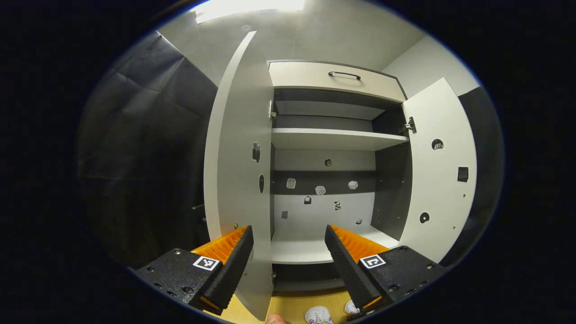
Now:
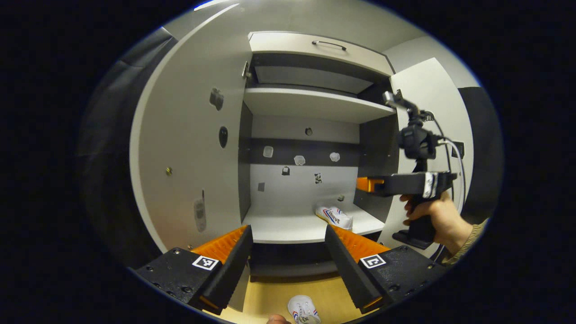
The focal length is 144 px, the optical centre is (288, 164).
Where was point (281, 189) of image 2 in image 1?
[303, 216]
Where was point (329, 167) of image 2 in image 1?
[347, 195]
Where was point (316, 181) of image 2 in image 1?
[335, 208]
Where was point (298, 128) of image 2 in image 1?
[318, 160]
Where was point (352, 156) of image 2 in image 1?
[369, 183]
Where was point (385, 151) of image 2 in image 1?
[400, 176]
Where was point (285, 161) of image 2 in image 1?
[307, 192]
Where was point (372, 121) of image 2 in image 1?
[386, 148]
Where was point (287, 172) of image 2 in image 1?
[309, 201]
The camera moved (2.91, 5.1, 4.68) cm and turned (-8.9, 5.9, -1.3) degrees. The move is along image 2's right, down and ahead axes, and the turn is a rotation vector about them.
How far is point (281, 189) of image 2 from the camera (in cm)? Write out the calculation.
Same point in image 1: (303, 216)
Lens distortion: too large to triangulate
Depth by eye ≈ 60.4 cm
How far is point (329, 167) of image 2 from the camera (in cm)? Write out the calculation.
Same point in image 1: (347, 195)
Lens distortion: too large to triangulate
Depth by eye ≈ 60.8 cm
